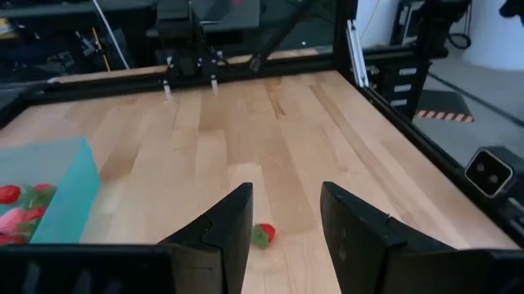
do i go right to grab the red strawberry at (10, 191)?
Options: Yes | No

No

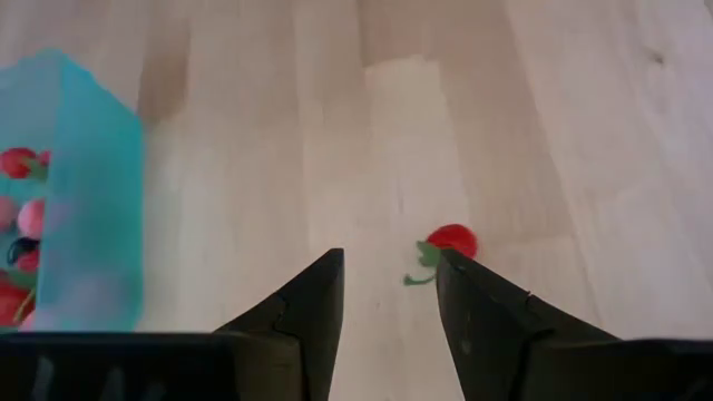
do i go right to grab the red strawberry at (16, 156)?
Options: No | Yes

No

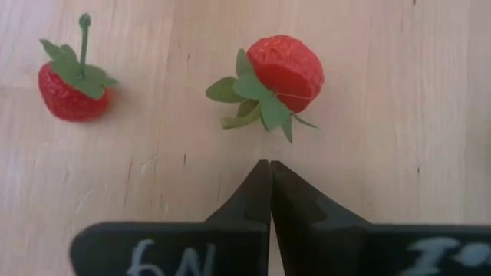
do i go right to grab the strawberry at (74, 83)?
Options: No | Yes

No

